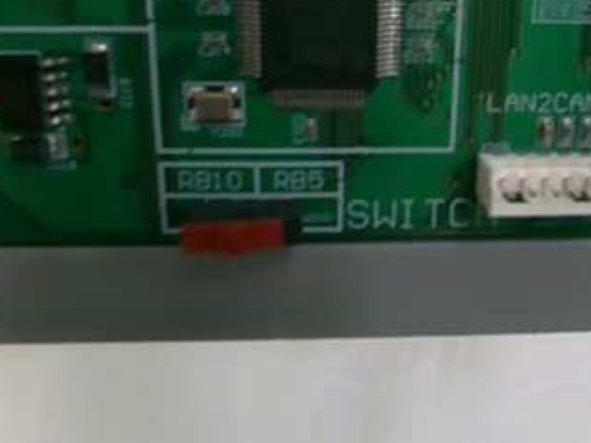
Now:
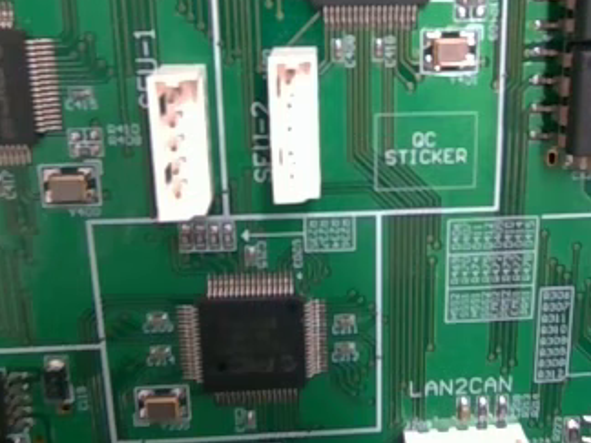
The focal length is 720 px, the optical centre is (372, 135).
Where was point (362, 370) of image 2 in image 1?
[437, 76]
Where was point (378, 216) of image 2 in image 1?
out of view
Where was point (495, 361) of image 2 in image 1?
[583, 74]
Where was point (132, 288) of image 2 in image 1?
out of view
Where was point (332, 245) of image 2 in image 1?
out of view
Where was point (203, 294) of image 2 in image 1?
out of view
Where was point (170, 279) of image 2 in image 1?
out of view
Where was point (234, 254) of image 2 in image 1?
out of view
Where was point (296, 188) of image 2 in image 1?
out of view
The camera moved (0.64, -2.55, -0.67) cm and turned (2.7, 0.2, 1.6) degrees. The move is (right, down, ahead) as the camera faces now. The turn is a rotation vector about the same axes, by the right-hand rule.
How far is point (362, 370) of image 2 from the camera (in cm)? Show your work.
Same point in image 1: (437, 76)
Lens distortion: small
With the camera's turn undone = (437, 76) rotated by (-2.7, -0.2, -1.6) degrees = (433, 108)
Disparity in y = 108 - 370 = -262 px
Pixels from centre = 108 - 135 = -27 px
Depth = (focal length · move down - pixels from centre · move ahead) / disparity = (720 · (-2.55) - (-27) · (-0.67)) / (-262) = (-1836 - 18.09) / (-262) = -1854.09 / (-262) = 7.1 cm
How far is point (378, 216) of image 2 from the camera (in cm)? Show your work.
Same point in image 1: out of view, so can't triangulate
Depth ≈ 6.6 cm
